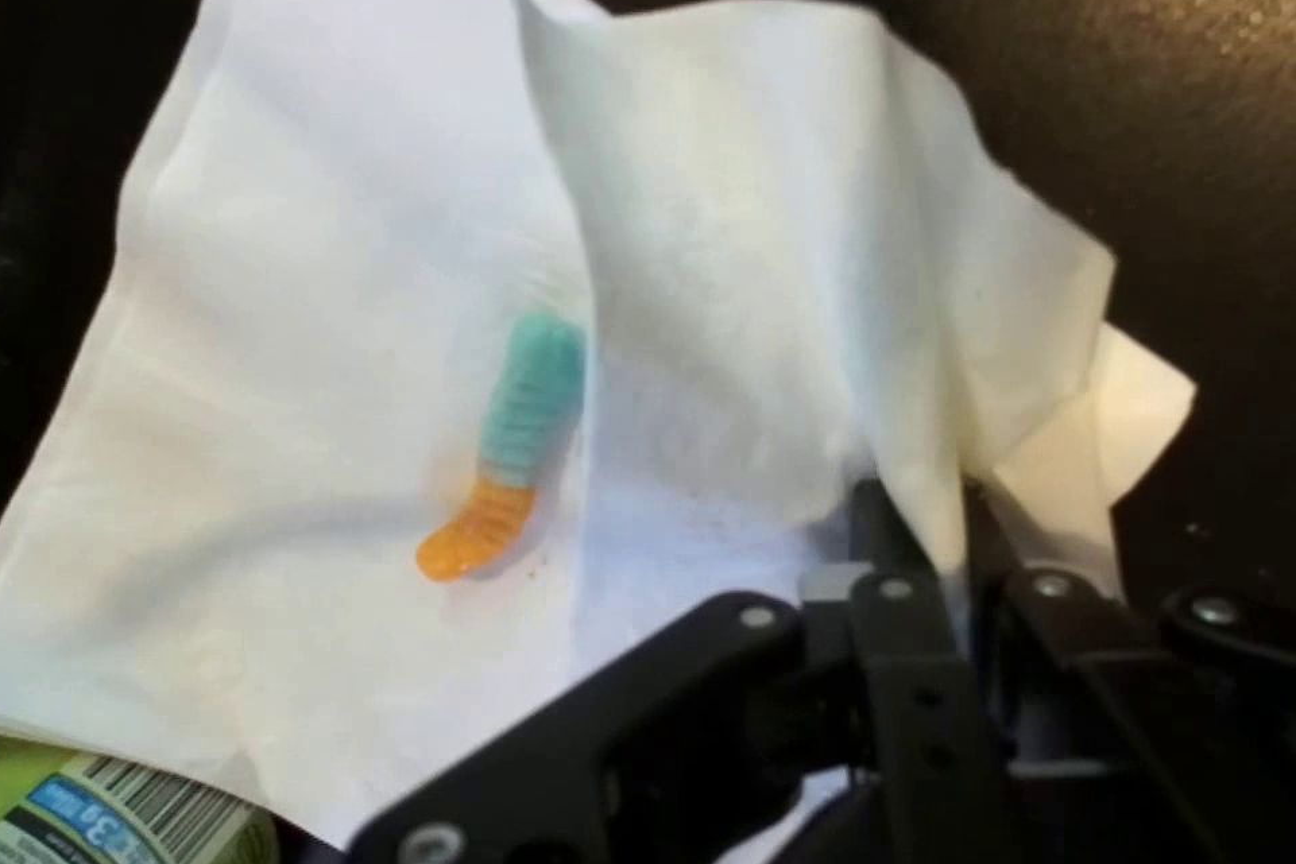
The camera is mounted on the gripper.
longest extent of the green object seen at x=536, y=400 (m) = 0.03
